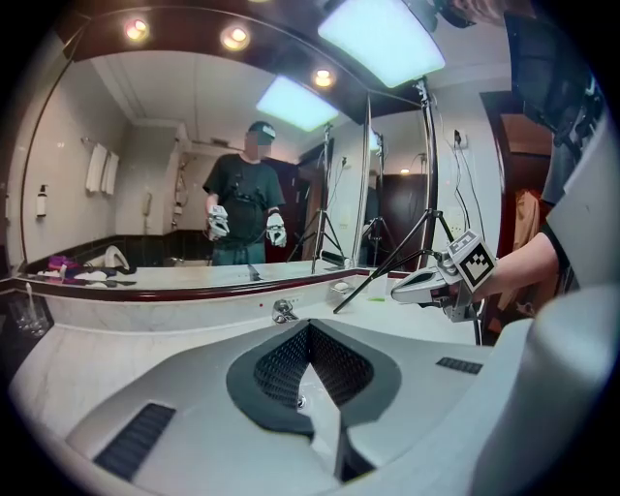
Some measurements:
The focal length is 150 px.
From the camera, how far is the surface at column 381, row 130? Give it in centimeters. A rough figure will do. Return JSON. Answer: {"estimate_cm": 83}
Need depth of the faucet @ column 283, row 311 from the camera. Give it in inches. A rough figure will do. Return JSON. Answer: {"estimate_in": 14}
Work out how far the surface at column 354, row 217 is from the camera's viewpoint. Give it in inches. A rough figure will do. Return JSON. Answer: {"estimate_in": 41}
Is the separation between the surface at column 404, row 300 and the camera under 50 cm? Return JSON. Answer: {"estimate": true}
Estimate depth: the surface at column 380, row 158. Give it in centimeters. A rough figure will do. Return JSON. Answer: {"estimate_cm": 86}
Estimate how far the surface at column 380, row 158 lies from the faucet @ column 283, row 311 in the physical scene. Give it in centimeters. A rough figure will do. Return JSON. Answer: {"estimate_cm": 109}
